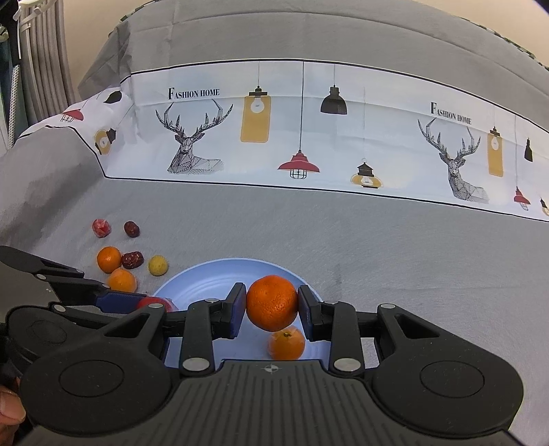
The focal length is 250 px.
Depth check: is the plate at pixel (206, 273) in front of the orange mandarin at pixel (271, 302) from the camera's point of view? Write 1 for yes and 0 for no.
0
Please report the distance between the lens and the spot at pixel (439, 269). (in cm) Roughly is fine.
31 cm
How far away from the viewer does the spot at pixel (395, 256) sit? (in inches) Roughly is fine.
13 in
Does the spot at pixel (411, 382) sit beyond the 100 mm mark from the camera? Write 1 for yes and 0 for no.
0
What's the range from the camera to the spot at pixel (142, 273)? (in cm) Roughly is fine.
31 cm
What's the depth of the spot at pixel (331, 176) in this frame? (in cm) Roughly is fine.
49 cm
